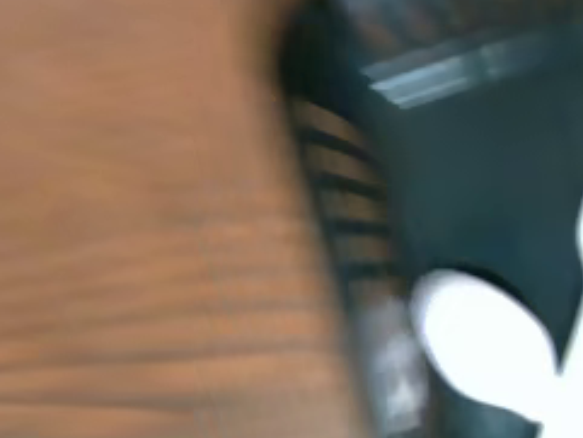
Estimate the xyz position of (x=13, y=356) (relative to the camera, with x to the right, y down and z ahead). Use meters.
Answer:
(-0.106, 0.053, 0.306)

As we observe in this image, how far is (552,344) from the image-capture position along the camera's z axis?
10.06 inches

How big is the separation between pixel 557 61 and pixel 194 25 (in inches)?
5.03

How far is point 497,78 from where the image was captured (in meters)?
0.263

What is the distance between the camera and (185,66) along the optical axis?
295 millimetres

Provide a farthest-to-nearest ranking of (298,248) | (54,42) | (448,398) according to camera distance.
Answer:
1. (54,42)
2. (298,248)
3. (448,398)

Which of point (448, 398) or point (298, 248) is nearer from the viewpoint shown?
point (448, 398)

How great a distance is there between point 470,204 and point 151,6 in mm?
136

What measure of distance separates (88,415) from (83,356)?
22mm

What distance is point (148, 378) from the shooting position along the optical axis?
0.964 feet

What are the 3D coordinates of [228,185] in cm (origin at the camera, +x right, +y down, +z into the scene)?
(-2.2, -1.2, 28.9)

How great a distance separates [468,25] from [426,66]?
0.062 ft

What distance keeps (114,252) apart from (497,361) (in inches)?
5.70

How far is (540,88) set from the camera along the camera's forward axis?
26.0 centimetres

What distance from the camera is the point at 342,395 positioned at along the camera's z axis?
27.8 centimetres

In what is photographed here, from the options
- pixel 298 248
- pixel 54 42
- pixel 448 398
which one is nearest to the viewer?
pixel 448 398

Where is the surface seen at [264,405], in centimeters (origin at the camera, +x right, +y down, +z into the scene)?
(-0.9, 6.8, 28.4)

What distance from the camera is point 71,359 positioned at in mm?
301

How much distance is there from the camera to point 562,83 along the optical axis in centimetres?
25.9

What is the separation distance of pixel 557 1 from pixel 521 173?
5.5cm

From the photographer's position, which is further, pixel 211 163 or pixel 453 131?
pixel 211 163

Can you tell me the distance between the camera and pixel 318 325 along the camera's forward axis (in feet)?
0.919
